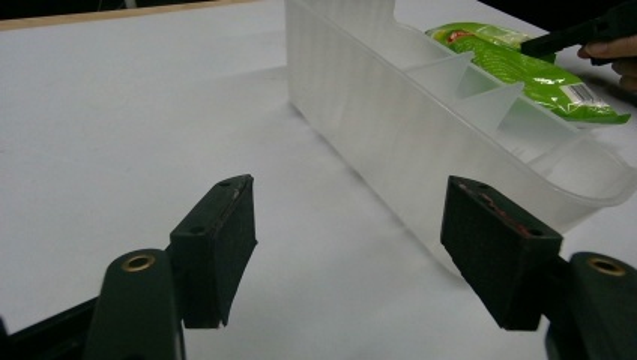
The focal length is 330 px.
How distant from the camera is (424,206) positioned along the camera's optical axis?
188 millimetres

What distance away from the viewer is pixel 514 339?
0.574 ft

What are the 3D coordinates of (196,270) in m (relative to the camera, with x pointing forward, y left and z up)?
(0.069, 0.026, -0.019)

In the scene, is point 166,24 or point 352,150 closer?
point 352,150

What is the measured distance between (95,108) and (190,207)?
12.8 centimetres

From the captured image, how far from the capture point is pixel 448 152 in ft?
0.523

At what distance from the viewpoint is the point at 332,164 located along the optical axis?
247 millimetres

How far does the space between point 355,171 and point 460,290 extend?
0.345 ft

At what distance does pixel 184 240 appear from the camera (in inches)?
2.66

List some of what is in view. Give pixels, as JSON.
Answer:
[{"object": "clear bin", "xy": [421, 126]}]

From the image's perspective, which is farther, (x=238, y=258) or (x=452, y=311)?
(x=452, y=311)

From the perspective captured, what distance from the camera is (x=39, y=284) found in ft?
0.531

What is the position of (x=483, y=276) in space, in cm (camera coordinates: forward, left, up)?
(8.4, -4.3, -2.5)

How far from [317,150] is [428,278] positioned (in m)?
0.121

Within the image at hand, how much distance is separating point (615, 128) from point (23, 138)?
1.745ft

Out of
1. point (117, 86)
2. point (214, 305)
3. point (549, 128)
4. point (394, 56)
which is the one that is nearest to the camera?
point (214, 305)

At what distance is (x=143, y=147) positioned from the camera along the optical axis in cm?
23.1

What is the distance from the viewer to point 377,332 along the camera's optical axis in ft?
0.552
